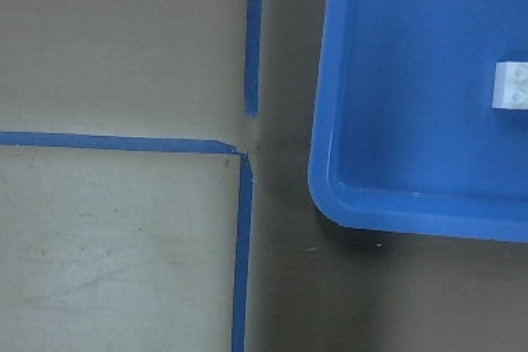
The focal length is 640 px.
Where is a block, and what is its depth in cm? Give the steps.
Location: (523, 85)
Opposite edges: (523, 63), (523, 108)
Span in pixels = 108 − 63 = 45 px
True span ≈ 3.1 cm
Distance from the camera = focal length × true span / span in pixels = 640 × 3.1 / 45 = 44.1 cm
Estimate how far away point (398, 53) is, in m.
0.458
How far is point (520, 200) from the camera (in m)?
0.475
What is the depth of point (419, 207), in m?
0.458
